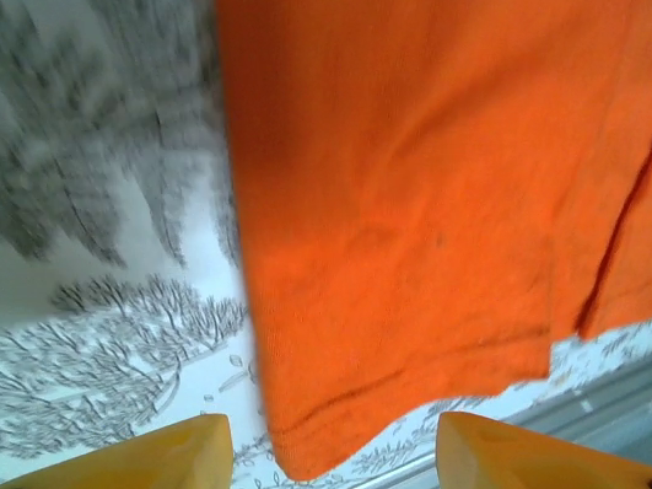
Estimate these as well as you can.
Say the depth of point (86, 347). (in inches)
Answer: 4.3 in
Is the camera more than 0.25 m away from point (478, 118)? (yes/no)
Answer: No
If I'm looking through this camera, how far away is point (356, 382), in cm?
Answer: 15.5 cm
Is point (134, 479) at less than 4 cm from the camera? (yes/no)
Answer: No
